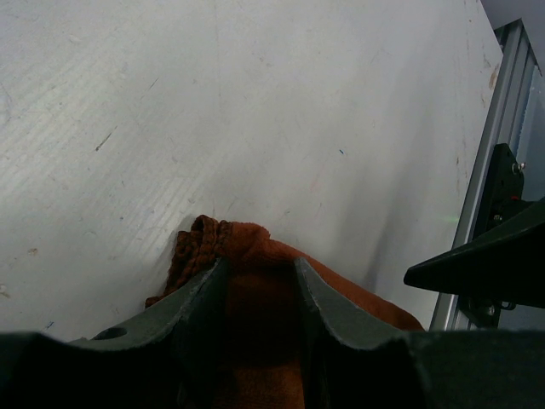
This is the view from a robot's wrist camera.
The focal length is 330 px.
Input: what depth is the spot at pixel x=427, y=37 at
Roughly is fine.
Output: 297 millimeters
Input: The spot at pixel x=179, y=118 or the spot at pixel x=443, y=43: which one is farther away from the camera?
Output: The spot at pixel x=443, y=43
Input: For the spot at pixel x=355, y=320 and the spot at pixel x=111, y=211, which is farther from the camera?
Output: The spot at pixel x=111, y=211
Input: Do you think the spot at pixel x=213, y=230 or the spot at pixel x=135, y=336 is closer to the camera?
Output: The spot at pixel x=135, y=336
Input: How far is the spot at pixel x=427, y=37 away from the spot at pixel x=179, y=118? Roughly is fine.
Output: 258 millimeters
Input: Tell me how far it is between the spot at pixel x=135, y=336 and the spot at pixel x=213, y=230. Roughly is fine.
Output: 85 millimeters
